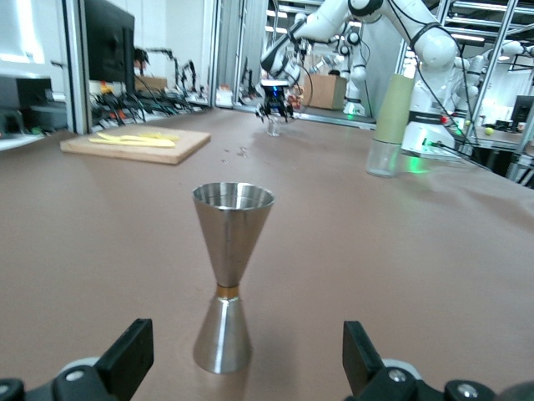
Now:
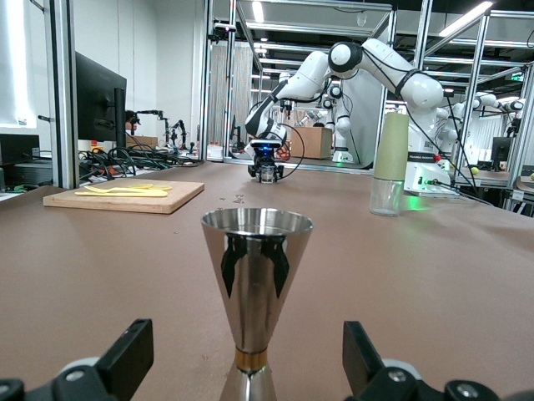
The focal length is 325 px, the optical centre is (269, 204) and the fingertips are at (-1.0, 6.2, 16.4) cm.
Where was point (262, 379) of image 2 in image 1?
[235, 305]
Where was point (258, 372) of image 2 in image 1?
[232, 300]
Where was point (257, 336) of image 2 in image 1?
[230, 276]
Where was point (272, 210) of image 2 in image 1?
[247, 184]
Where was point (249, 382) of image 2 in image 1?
[226, 306]
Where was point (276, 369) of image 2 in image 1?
[249, 301]
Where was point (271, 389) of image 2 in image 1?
[242, 313]
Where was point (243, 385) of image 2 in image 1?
[220, 308]
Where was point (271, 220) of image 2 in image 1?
[246, 192]
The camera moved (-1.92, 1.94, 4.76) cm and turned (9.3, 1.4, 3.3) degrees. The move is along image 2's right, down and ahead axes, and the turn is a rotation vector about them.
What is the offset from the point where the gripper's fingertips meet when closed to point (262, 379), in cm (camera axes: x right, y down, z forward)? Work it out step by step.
Match in image 1: (235, 305)
Lens distortion: small
Corrected for the turn = (235, 305) rotated by (-9.3, -1.4, -3.3) degrees = (232, 369)
Shift in x = 232 − 262 = -30 px
Pixels from centre = 232 − 269 = -37 px
Depth = (focal length × move right − pixels from centre × move ahead) ÷ shift = (325 × (-1.92) − (-37) × 4.76) ÷ (-30) = (-624 − (-176.12)) ÷ (-30) = -447.88 ÷ (-30) = 14.9 cm
Right of the camera = (x − centre x) × depth ÷ focal length = (262 − 269) × 14.9 ÷ 325 = -0.3 cm
Down from the camera = (y − centre y) × depth ÷ focal length = (379 − 204) × 14.9 ÷ 325 = 8.0 cm
From the fingertips = (right, down, depth) − fingertips = (-0.3, 8.0, 14.9) − (-1.0, 6.2, 16.4) = (0.7, 1.8, -1.5) cm
Between the fingers? maybe
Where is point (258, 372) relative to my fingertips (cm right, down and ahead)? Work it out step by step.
Match in image 1: (232, 300)
Lens distortion: small
Corrected for the turn = (232, 300) rotated by (-9.3, -1.4, -3.3) degrees = (229, 364)
Shift in x = 229 − 258 = -29 px
Pixels from centre = 229 − 269 = -40 px
Depth = (focal length × move right − pixels from centre × move ahead) ÷ shift = (325 × (-1.92) − (-40) × 4.76) ÷ (-29) = (-624 − (-190.4)) ÷ (-29) = -433.6 ÷ (-29) = 15.0 cm
Right of the camera = (x − centre x) × depth ÷ focal length = (258 − 269) × 15.0 ÷ 325 = -0.5 cm
Down from the camera = (y − centre y) × depth ÷ focal length = (372 − 204) × 15.0 ÷ 325 = 7.8 cm
From the fingertips = (right, down, depth) − fingertips = (-0.5, 7.8, 15.0) − (-1.0, 6.2, 16.4) = (0.5, 1.6, -1.4) cm
Between the fingers? maybe
